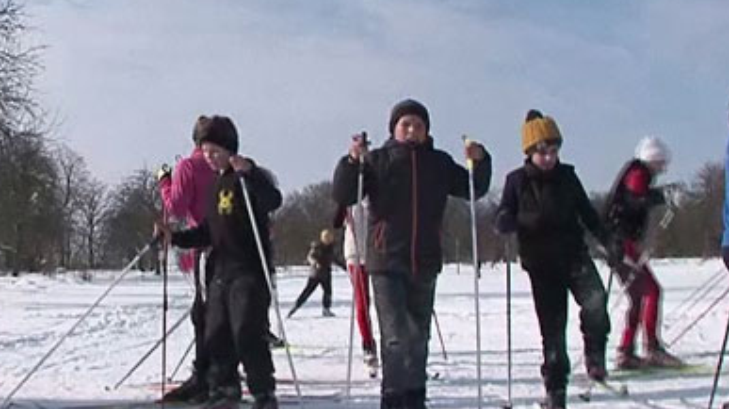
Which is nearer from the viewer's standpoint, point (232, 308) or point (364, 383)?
point (232, 308)

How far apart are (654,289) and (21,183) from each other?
806 inches

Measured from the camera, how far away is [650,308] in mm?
8678

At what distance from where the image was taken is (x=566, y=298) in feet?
20.3

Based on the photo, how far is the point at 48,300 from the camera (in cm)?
2174

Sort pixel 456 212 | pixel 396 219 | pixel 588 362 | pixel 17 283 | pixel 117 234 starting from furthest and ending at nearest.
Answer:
pixel 117 234
pixel 456 212
pixel 17 283
pixel 588 362
pixel 396 219

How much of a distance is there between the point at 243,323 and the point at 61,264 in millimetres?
53271

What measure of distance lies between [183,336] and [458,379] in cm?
565

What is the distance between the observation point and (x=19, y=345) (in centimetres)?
1054

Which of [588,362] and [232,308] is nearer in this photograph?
[232,308]

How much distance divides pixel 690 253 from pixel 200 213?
167ft

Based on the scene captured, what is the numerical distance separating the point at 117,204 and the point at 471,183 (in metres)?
58.5

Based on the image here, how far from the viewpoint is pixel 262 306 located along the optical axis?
5712mm

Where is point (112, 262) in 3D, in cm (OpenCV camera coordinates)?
(-1822, 429, 6630)

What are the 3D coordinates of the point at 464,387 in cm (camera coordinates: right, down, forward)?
(76, 143, 769)

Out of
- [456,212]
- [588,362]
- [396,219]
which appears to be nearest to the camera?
[396,219]

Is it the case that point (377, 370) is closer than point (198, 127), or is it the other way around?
point (198, 127)

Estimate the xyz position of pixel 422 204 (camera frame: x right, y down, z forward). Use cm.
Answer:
(32, 0, 553)

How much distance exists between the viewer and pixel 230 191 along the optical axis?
5.88 m

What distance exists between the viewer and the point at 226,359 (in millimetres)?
6267

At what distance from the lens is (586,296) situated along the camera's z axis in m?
6.74

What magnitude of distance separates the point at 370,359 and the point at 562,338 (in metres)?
2.93

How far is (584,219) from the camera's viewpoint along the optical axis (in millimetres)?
6355
